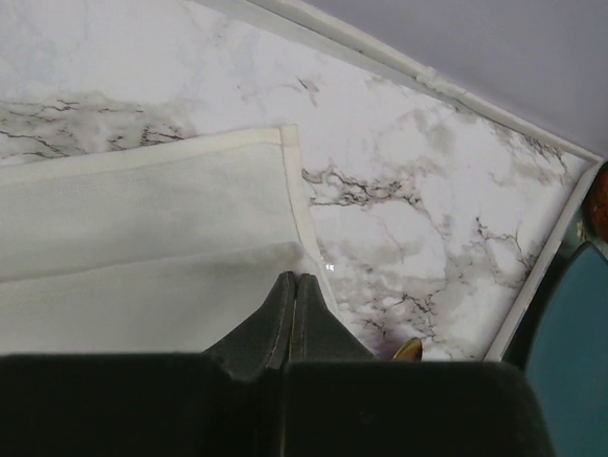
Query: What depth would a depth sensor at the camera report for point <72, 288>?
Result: It's about 17.9 cm away.
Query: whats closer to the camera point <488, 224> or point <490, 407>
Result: The nearer one is point <490, 407>.
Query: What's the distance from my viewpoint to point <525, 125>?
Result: Approximately 34.2 cm.
